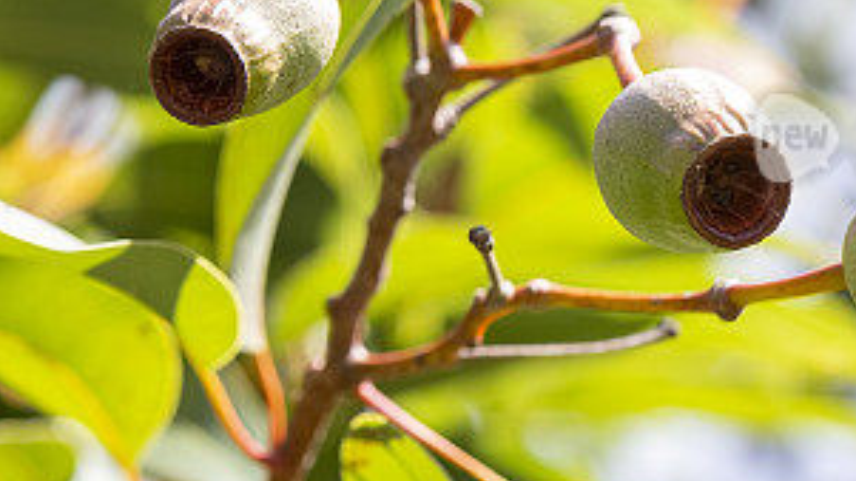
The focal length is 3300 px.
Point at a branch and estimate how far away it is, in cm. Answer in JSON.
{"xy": [590, 300], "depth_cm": 43.9}
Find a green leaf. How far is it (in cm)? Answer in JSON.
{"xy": [9, 303], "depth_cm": 49.4}
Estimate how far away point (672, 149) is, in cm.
40.7
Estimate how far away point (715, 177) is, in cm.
40.9
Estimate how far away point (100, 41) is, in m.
0.652
